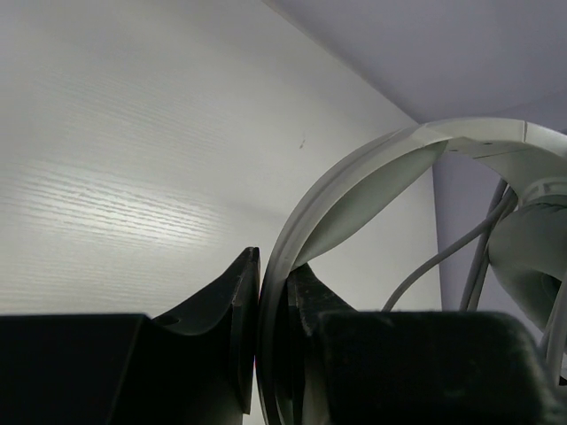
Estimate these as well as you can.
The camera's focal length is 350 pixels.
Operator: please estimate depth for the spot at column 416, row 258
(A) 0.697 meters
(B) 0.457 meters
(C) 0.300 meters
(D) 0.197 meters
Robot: (A) 0.697 meters
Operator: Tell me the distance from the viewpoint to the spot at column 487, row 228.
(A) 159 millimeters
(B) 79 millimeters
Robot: (A) 159 millimeters
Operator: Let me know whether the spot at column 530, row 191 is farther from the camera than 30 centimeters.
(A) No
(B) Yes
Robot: (A) No
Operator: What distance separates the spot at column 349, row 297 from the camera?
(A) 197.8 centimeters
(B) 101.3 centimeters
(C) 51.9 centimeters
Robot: (C) 51.9 centimeters
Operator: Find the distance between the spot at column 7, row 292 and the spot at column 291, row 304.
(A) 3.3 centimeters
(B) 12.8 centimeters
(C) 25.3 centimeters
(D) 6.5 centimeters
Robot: (C) 25.3 centimeters
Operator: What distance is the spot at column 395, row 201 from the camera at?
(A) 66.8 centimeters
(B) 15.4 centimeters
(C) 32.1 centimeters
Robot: (A) 66.8 centimeters
